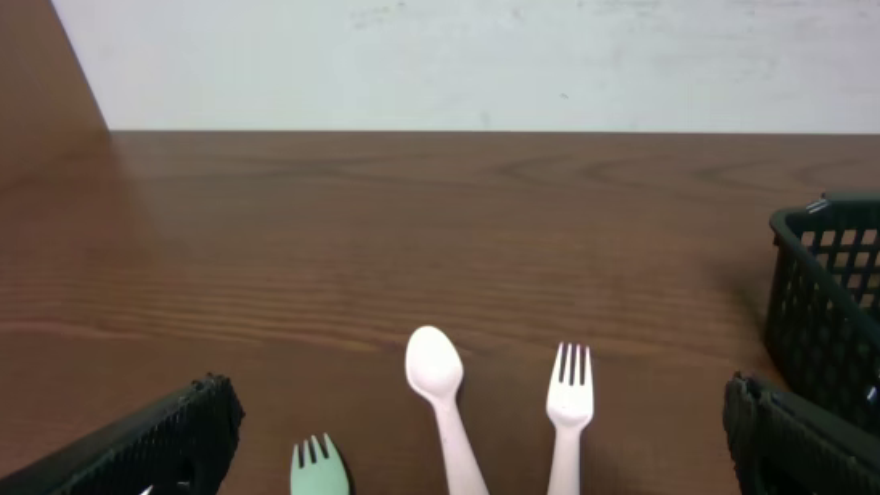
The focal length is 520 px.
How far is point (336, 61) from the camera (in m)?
0.586
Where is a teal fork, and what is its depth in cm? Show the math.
Pixel: (320, 474)
Edge pixels: (291, 470), (344, 470)
Apparent span = 344 − 291 = 53 px
True span ≈ 2.6 cm
Depth = focal length × true span / apparent span = 520 × 2.6 / 53 = 25.5 cm
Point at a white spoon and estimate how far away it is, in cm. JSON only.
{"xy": [434, 370], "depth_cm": 30.6}
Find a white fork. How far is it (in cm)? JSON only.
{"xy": [570, 394], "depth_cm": 29.3}
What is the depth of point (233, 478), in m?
0.261
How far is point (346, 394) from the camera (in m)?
0.303
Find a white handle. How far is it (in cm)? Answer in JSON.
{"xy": [566, 441], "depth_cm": 26.7}
